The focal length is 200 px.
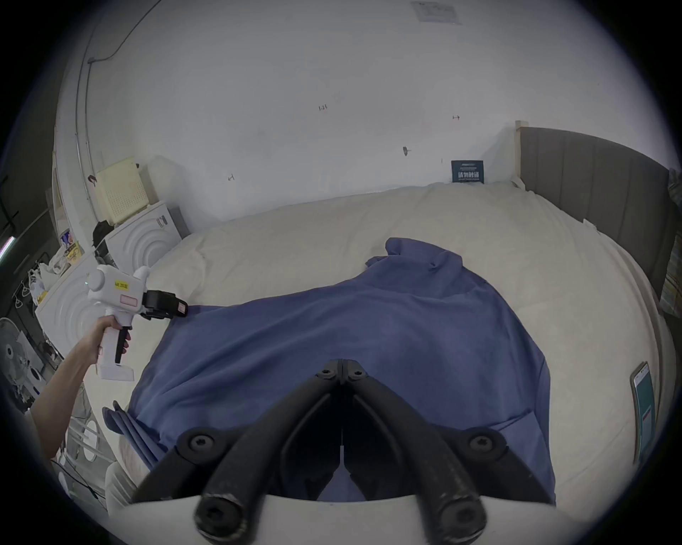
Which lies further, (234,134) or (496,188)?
(234,134)

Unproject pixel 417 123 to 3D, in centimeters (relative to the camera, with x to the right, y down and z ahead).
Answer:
(34.3, -67.3, 70.8)

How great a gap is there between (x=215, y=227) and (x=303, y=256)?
90.7 cm

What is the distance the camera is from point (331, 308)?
26.4 centimetres

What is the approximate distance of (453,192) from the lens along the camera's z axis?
0.671 metres

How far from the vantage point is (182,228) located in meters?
1.282

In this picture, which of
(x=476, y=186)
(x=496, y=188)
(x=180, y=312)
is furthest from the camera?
(x=476, y=186)

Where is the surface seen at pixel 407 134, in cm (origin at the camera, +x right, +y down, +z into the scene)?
(30.1, -62.8, 74.9)

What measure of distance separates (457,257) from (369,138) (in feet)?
2.535

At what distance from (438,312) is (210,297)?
0.469 meters

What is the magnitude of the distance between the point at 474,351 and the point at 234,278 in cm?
50.4

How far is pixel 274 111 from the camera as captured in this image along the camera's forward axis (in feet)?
2.501

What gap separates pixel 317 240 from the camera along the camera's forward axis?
52.8cm

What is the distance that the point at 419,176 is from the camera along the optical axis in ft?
2.798

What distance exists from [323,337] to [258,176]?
1.062 meters

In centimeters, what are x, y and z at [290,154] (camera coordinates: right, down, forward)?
(-25.9, -60.0, 89.3)

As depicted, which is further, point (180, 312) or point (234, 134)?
point (234, 134)

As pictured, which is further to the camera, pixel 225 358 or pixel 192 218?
pixel 192 218

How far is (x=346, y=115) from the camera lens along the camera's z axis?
0.743 meters

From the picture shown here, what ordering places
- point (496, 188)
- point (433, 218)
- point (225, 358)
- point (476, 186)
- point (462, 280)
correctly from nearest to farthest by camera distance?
point (225, 358) → point (462, 280) → point (433, 218) → point (496, 188) → point (476, 186)

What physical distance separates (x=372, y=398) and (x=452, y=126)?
1.062 metres

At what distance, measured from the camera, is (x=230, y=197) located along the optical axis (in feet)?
3.554

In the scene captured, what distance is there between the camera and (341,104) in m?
0.713
